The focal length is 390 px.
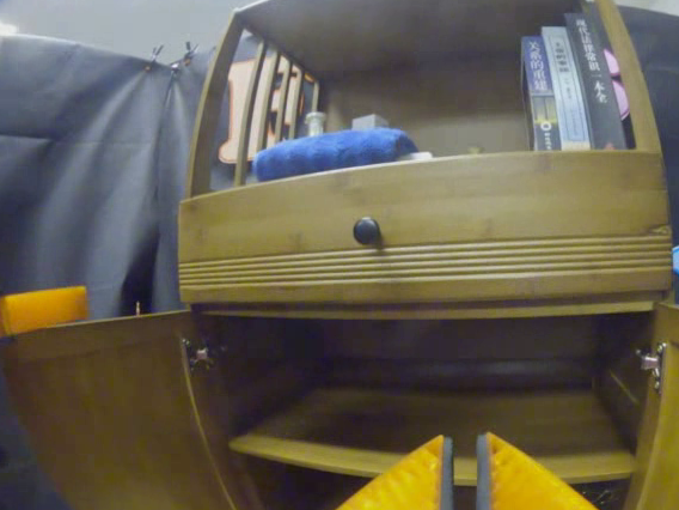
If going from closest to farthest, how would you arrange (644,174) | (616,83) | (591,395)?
1. (644,174)
2. (616,83)
3. (591,395)

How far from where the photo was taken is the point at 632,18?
21.43 inches

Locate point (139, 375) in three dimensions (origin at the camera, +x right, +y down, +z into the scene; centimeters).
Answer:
(-23.8, 14.0, 37.3)

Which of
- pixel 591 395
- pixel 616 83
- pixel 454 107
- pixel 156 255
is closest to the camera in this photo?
pixel 616 83

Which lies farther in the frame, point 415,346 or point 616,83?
point 415,346

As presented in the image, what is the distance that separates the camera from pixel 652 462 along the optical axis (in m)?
0.221

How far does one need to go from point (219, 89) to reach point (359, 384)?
2.091 ft

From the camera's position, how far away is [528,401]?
52.5 centimetres

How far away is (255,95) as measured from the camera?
59.8 cm

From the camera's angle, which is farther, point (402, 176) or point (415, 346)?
point (415, 346)

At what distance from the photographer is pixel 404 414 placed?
0.550m

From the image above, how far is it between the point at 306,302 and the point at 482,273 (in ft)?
0.584

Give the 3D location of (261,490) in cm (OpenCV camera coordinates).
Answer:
(-15.9, 40.9, 50.2)

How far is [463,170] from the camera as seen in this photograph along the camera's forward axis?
0.316 m

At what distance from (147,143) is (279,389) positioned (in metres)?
0.679

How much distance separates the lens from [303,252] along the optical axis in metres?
0.379

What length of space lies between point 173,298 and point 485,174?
2.402 ft

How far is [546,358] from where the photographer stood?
0.590m

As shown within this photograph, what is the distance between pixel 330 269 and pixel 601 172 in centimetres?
26.7

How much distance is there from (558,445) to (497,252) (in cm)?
31.1

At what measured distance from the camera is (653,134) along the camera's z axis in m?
0.257

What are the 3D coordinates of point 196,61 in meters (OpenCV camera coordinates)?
(-0.415, -0.552, 0.833)
